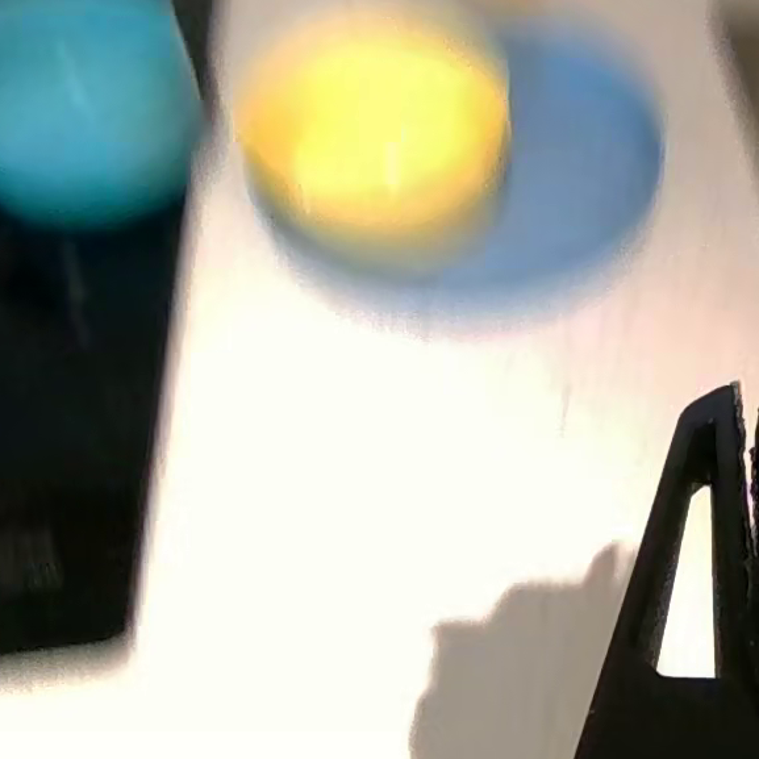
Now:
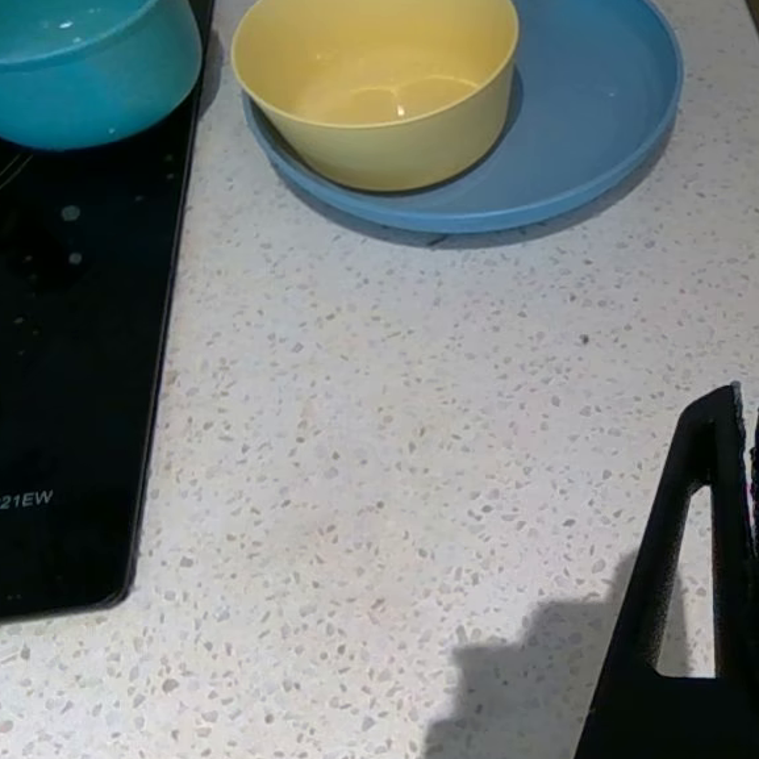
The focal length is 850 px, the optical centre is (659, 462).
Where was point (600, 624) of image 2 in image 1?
[576, 668]
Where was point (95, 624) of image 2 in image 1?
[99, 656]
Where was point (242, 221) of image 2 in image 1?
[237, 271]
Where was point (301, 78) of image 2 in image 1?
[302, 134]
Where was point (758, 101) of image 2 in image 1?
[736, 170]
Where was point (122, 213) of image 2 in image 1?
[124, 258]
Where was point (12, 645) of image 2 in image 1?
[7, 679]
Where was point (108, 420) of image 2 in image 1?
[106, 460]
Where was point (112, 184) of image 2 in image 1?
[114, 229]
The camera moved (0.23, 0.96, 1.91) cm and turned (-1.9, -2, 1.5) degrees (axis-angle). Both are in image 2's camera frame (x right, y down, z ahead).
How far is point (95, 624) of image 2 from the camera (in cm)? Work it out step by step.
Same point in image 1: (99, 656)
Lens distortion: too large to triangulate
Estimated depth ~ 27.4 cm
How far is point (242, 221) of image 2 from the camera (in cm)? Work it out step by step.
Same point in image 1: (237, 271)
Lens distortion: small
Without the rotation = (237, 271) rotated by (1.9, 2, -1.5) degrees = (265, 255)
Parallax in y = 255 - 221 = 34 px
Pixels from centre = 255 - 462 = -207 px
Depth = (focal length * move down - pixels from centre * move ahead) / parallax = (850 * 0.96 - (-207) * 1.91) / 34 = (816 - (-395.37)) / 34 = 1211.37 / 34 = 35.6 cm
